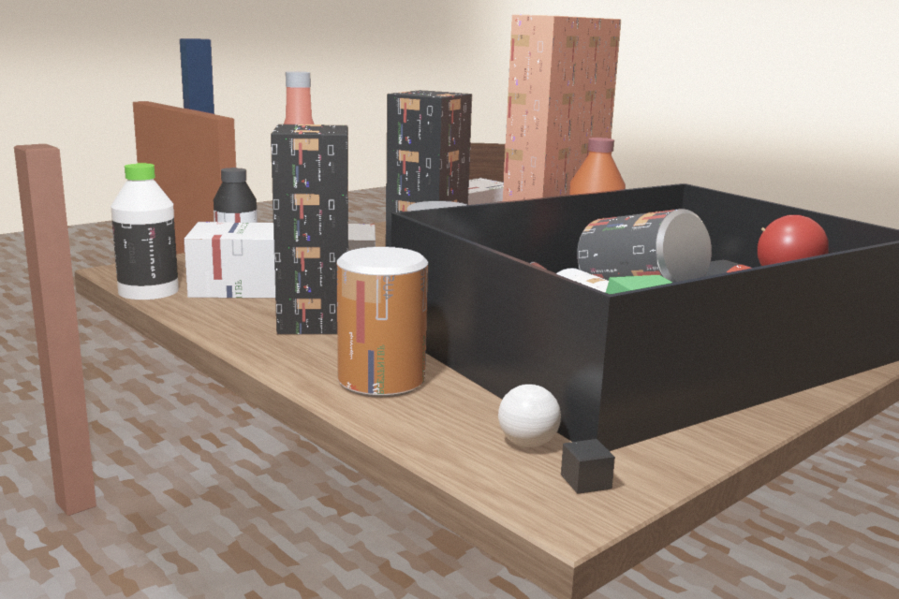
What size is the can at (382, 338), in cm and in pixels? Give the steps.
Actual size ≈ 12.3 cm
Endpoints: (382, 247), (382, 397)
Size in the image = 397 − 247 = 150 px
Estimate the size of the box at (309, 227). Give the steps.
Actual size ≈ 20.0 cm
Endpoints: (309, 124), (309, 334)
Size in the image = 334 − 124 = 210 px
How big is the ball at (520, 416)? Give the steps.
Actual size ≈ 4.4 cm
Endpoints: (498, 416), (560, 416)
Size in the image = 560 − 498 = 62 px
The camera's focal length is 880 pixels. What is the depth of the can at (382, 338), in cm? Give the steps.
Depth = focal length × actual size / size in the image = 880 × 12.3 / 150 = 72.2 cm
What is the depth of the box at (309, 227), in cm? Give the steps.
Depth = focal length × actual size / size in the image = 880 × 20.0 / 210 = 83.8 cm
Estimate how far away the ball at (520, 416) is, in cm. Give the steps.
Depth = focal length × actual size / size in the image = 880 × 4.4 / 62 = 62.5 cm
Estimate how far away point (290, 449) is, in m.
2.500
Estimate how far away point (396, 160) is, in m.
0.990
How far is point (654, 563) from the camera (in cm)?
202.2
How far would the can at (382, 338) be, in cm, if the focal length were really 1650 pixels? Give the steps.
Depth = focal length × actual size / size in the image = 1650 × 12.3 / 150 = 135.3 cm
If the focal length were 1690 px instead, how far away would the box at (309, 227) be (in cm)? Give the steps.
Depth = focal length × actual size / size in the image = 1690 × 20.0 / 210 = 161.0 cm
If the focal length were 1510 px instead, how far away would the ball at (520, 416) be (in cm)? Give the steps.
Depth = focal length × actual size / size in the image = 1510 × 4.4 / 62 = 107.2 cm
